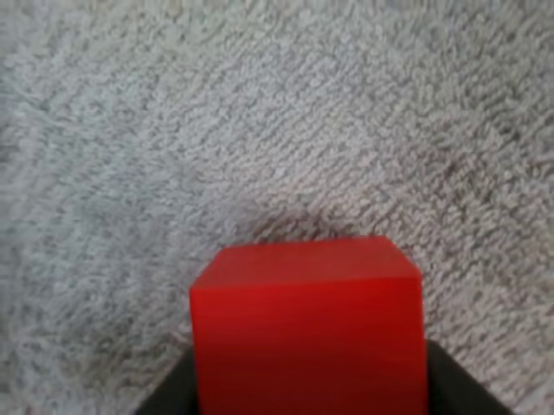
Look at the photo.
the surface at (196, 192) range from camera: 13.3 centimeters
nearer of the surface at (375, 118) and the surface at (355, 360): the surface at (355, 360)
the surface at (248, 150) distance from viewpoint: 13.1 centimeters
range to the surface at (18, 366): 13.9 centimeters
